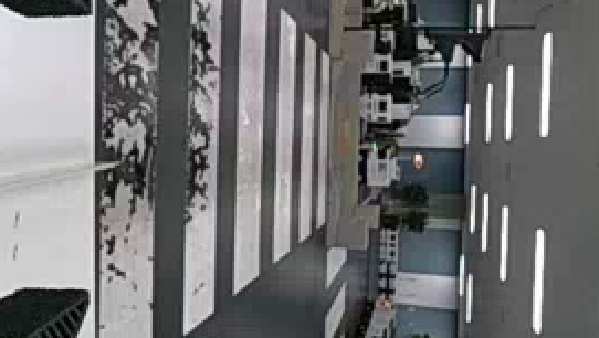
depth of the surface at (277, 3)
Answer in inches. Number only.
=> 159.0
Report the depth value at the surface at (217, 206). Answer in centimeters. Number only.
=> 301.7
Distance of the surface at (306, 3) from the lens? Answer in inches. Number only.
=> 198.0
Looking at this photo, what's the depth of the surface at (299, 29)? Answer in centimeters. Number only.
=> 479.7
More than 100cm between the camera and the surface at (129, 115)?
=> Yes
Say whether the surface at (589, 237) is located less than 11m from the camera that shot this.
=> Yes
